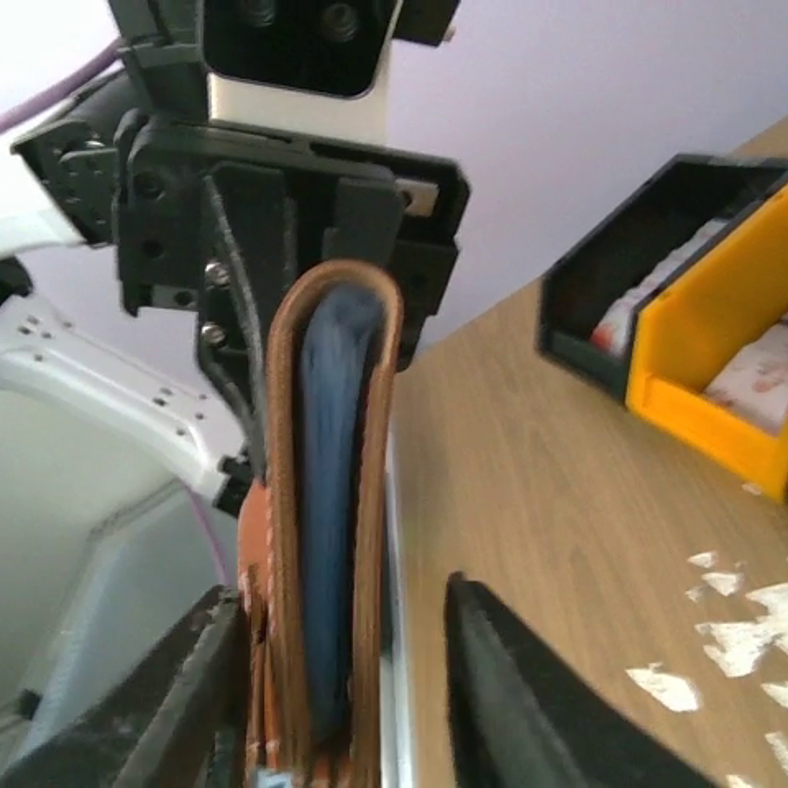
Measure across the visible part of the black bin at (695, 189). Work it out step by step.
Real size ≈ 18.2 cm
Opposite edges: (563, 365), (723, 158)
Size in pixels = √((723 - 563)² + (365 - 158)²) = 262 px
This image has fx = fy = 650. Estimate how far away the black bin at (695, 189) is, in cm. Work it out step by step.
Distance = focal length × real size / size in pixels = 650 × 18.2 / 262 = 45.2 cm
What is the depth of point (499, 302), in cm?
68.4
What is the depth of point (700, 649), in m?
0.319
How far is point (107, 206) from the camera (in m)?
0.283
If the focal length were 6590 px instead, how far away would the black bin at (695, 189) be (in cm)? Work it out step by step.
Distance = focal length × real size / size in pixels = 6590 × 18.2 / 262 = 457.8 cm
